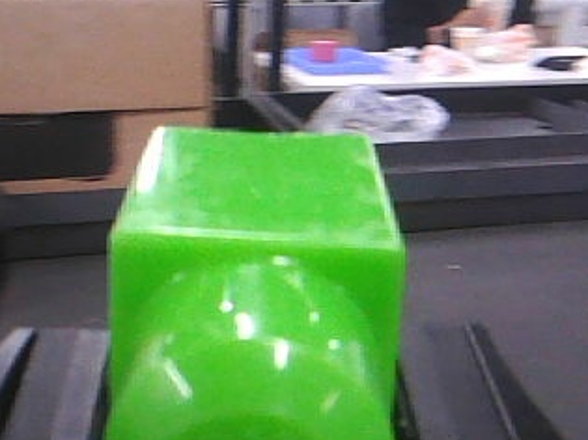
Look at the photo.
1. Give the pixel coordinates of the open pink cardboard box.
The camera can't see the open pink cardboard box from here.
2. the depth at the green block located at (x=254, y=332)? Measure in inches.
It's about 3.5 in away.
